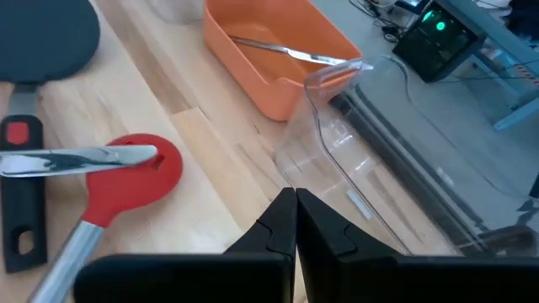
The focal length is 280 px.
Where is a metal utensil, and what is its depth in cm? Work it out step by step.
Pixel: (42, 162)
Opposite edges: (78, 148), (79, 172)
Size in the image = sqrt((79 - 78)**2 + (172 - 148)**2) = 24 px
Physical size ~ 1.8 cm
Depth = focal length * physical size / size in the image = 280 * 1.8 / 24 = 21.0 cm
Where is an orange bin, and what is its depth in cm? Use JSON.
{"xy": [287, 23], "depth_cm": 41.4}
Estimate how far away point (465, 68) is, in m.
2.628
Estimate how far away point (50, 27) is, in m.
0.274
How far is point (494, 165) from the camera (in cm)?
207.7
